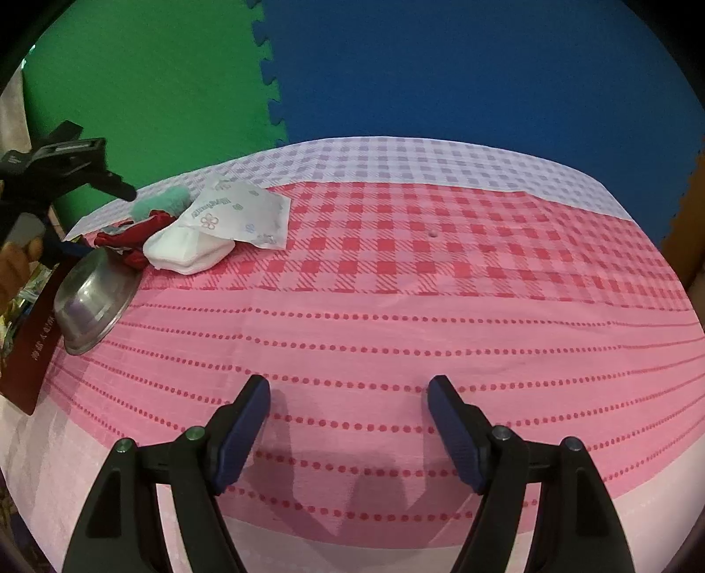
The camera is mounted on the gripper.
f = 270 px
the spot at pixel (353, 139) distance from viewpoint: 37 cm
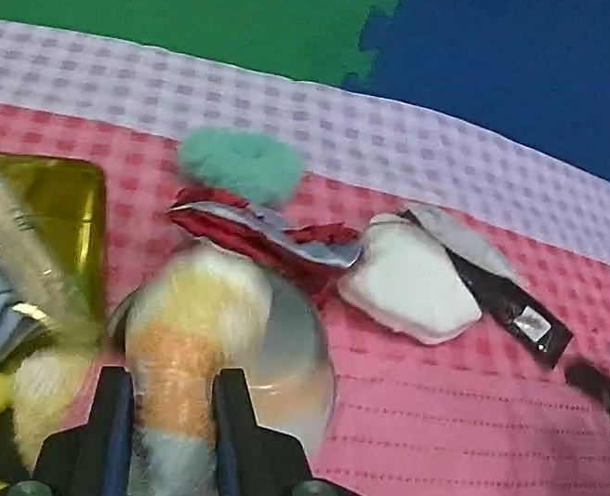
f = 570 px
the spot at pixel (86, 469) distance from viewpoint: 9 cm
